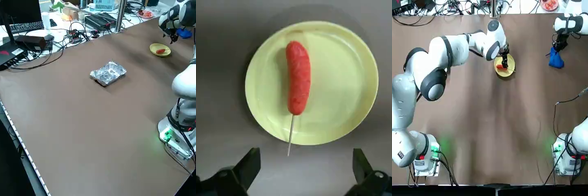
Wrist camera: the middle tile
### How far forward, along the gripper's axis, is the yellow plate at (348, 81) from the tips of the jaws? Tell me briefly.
Roughly 0.090m ahead of the tips.

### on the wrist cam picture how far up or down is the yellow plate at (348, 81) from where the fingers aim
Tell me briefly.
A correction of 0.067m up.

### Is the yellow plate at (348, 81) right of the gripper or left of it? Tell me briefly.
The answer is right.

